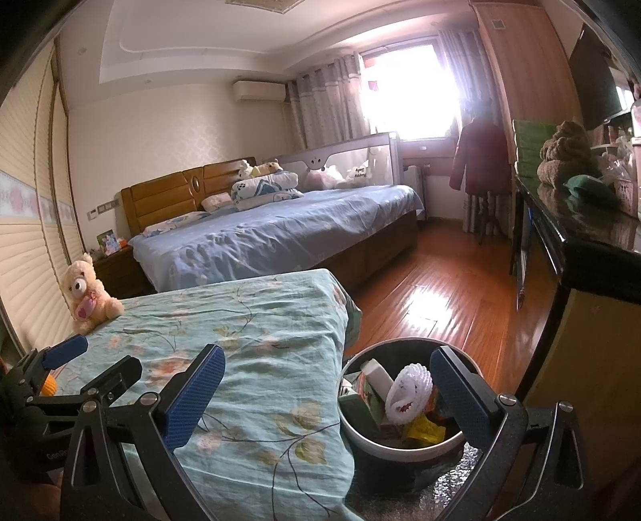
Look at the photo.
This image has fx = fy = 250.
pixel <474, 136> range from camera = 1.5 metres
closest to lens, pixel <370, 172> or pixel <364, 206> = Pixel <364, 206>
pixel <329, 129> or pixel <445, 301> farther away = Pixel <329, 129>
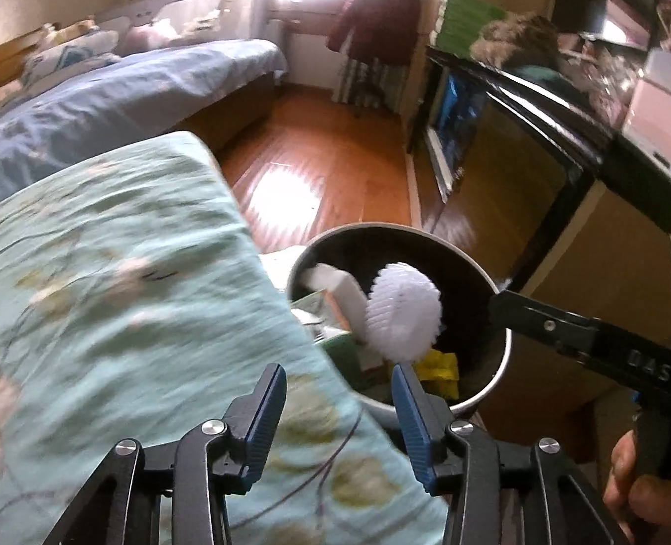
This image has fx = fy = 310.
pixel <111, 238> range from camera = 0.2 metres
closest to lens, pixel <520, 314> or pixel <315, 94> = Pixel <520, 314>
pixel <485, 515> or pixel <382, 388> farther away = Pixel <382, 388>
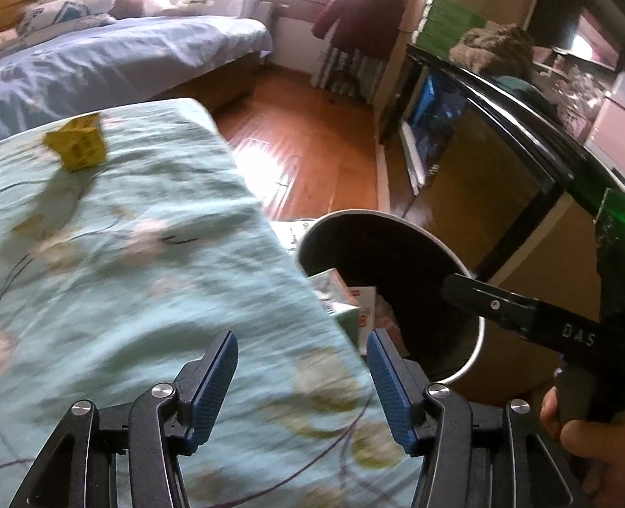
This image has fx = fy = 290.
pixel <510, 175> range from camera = 0.3 metres
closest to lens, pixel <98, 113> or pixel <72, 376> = Pixel <72, 376>
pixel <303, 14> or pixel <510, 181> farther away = Pixel <303, 14>
